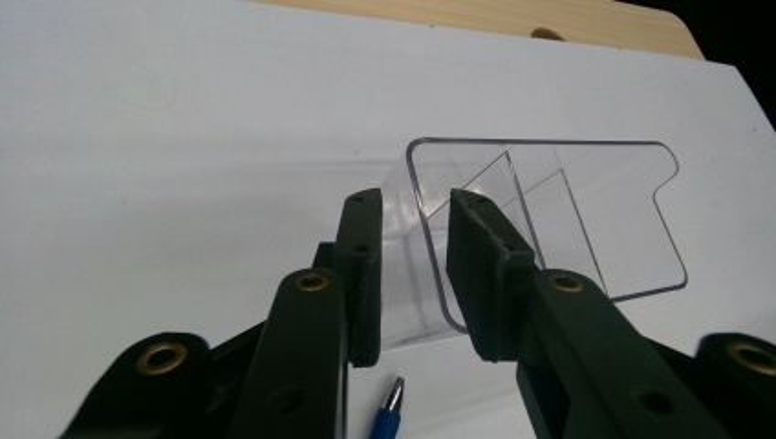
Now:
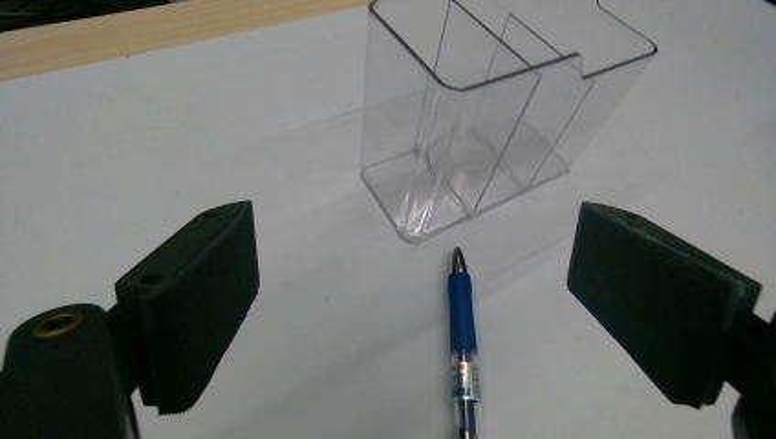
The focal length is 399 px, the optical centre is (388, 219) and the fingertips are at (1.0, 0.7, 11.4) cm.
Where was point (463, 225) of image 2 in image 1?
[418, 346]
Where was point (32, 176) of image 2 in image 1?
out of view
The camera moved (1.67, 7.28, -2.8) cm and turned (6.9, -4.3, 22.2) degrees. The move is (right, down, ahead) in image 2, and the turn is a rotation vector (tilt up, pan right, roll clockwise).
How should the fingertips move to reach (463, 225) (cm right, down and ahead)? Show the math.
Same point in image 1: (418, 346)
Lens distortion: small
Without the rotation = (418, 346) rotated by (-6.9, 4.3, -22.2) degrees = (508, 374)
Shift in y = 374 - 225 = 149 px
Pixels from centre = 374 - 219 = 155 px
Depth = (focal length * move down - pixels from centre * move ahead) / shift = (399 * 7.28 - 155 * (-2.8)) / 149 = (2904.72 - (-434)) / 149 = 3338.72 / 149 = 22.4 cm
Right of the camera = (x - centre x) * depth / focal length = (463 - 388) * 22.4 / 399 = 4.2 cm
Down from the camera = (y - centre y) * depth / focal length = (225 - 219) * 22.4 / 399 = 0.3 cm
Offset = (right, down, depth) - fingertips = (4.2, 0.3, 22.4) - (1.0, 0.7, 11.4) = (3.2, -0.4, 11.0) cm
Between the fingers? no
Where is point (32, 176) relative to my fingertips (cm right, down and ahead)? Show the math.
Same point in image 1: out of view, so can't triangulate
Estimated depth ≈ 21.7 cm
Right of the camera ≈ -19.6 cm
Down from the camera ≈ -2.4 cm
Offset = (right, down, depth) - fingertips = (-19.6, -2.4, 21.7) - (1.0, 0.7, 11.4) = (-20.6, -3.1, 10.3) cm
Between the fingers? no
